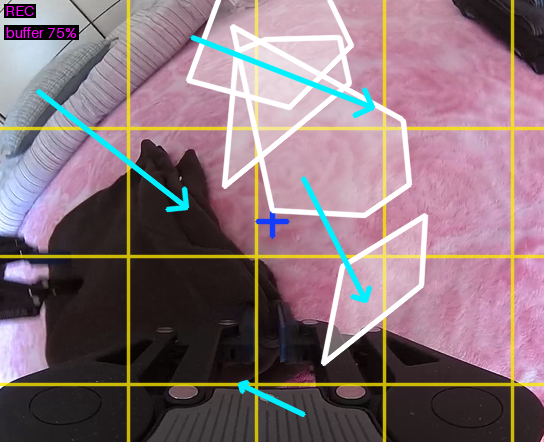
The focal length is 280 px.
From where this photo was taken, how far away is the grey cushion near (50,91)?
Maybe 453 millimetres.
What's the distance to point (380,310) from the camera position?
The camera is 153 millimetres from point (380,310).
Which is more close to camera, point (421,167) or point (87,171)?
Looks like point (421,167).
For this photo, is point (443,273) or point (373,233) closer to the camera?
Should be point (443,273).
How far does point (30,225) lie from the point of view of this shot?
I'd estimate 428 millimetres.
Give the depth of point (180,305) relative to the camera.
Depth: 177 millimetres.
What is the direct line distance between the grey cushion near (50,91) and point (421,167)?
I'd say 718 millimetres.
